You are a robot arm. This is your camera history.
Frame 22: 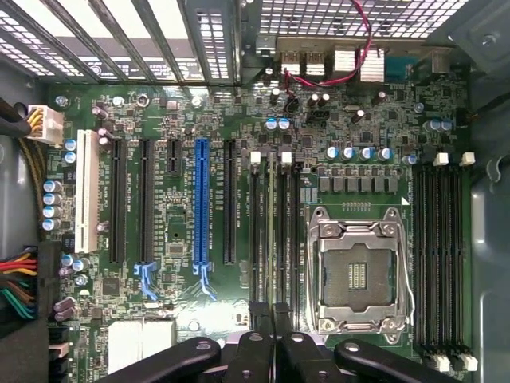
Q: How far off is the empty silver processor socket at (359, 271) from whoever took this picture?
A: ~9 in.
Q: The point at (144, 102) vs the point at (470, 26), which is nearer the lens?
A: The point at (470, 26).
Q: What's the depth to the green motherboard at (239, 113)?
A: ~9 in.
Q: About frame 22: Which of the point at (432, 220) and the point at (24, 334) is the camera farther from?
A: The point at (432, 220).
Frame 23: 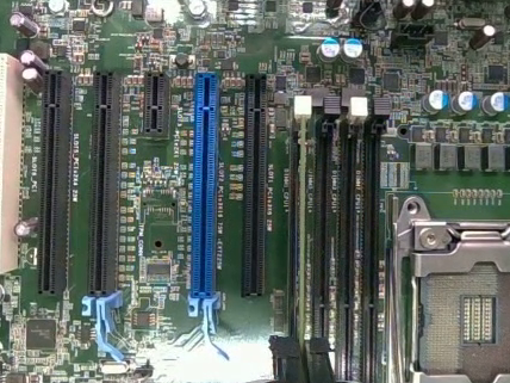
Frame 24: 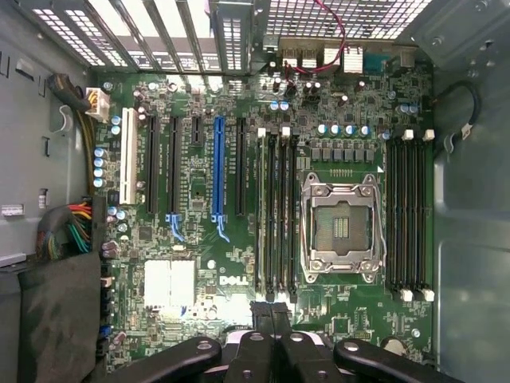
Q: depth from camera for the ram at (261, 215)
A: ~12 in.
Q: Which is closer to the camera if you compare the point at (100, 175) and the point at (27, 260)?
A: The point at (27, 260).
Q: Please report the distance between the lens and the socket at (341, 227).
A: ~12 in.
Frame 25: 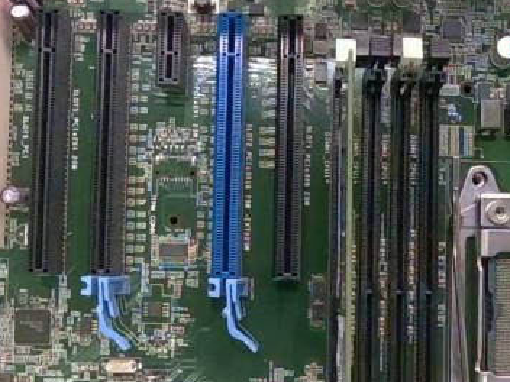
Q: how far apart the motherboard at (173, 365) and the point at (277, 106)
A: ~4 in.
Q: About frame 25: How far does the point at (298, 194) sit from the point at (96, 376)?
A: ~4 in.
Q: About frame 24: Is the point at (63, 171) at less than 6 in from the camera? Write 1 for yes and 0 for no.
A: 0
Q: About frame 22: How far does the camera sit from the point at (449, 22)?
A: ~7 in.
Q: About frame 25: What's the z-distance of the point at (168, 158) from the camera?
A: ~8 in.
